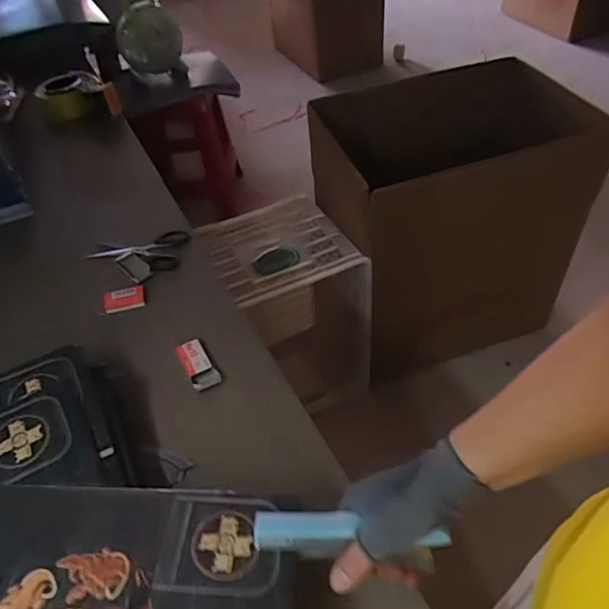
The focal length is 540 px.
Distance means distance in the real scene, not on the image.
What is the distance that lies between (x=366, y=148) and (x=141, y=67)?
0.803 meters

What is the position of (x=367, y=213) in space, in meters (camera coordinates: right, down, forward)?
(0.122, -0.176, 1.030)

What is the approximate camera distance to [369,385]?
1471 mm

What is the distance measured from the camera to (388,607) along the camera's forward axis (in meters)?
0.453

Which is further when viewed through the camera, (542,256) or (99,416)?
(542,256)

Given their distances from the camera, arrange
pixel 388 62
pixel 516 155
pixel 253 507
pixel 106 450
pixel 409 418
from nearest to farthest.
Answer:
pixel 253 507 < pixel 106 450 < pixel 516 155 < pixel 409 418 < pixel 388 62

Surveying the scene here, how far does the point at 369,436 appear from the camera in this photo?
145.8 centimetres

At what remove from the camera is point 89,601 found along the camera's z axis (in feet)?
1.313

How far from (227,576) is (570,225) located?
42.56 inches

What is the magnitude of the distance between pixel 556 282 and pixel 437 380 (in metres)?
0.392

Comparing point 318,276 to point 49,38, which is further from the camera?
point 49,38

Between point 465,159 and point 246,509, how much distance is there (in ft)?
4.243

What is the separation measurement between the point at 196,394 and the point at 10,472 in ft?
0.648

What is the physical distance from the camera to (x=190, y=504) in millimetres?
468

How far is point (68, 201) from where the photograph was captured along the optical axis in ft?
3.174

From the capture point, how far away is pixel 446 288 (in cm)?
120.6

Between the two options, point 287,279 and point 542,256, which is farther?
point 542,256

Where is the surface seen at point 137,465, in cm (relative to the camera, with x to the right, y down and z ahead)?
(-17.4, 16.7, 55.8)

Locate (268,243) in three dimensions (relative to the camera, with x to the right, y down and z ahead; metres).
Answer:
(-0.080, -0.135, 1.193)

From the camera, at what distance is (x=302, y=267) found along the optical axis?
112.9 cm

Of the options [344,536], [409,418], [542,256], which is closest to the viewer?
[344,536]

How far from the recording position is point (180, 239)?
0.809 m

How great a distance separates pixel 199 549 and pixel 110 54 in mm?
1735
